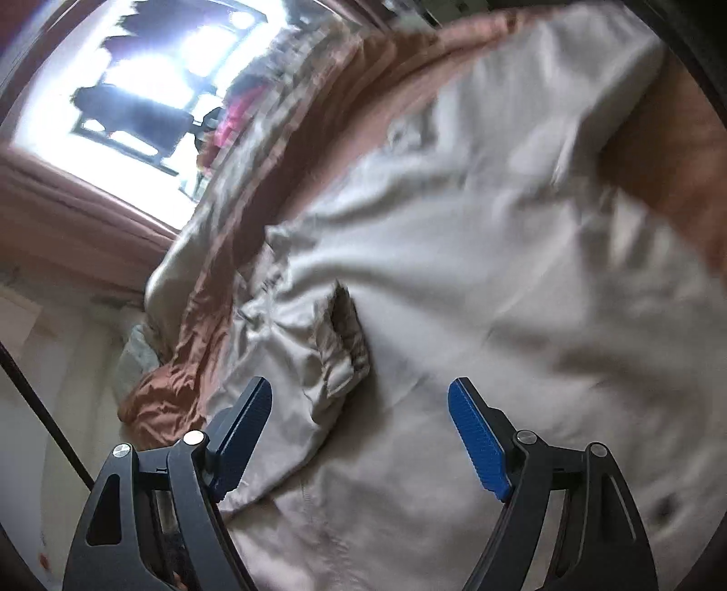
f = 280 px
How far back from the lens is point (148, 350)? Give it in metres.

0.995

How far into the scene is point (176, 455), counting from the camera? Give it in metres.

0.061

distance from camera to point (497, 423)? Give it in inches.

3.2

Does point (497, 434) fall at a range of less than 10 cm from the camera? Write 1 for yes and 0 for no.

1

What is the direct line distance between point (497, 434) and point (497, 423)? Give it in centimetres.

0.6

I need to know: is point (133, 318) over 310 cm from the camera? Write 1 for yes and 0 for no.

0

